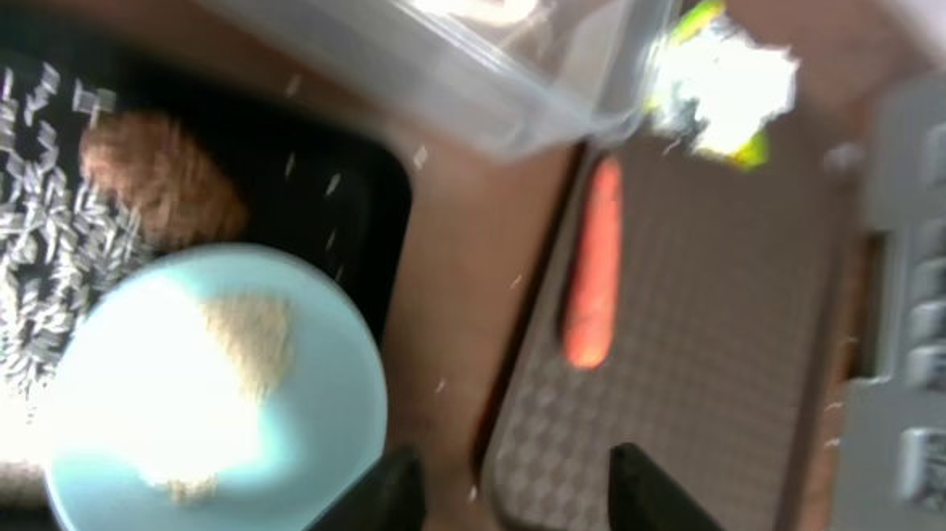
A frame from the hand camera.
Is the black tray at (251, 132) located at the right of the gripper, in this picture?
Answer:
No
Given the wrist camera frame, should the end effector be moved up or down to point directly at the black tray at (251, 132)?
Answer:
Nudge it up.
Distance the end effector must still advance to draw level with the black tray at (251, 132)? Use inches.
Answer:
About 7.1 in along the axis.
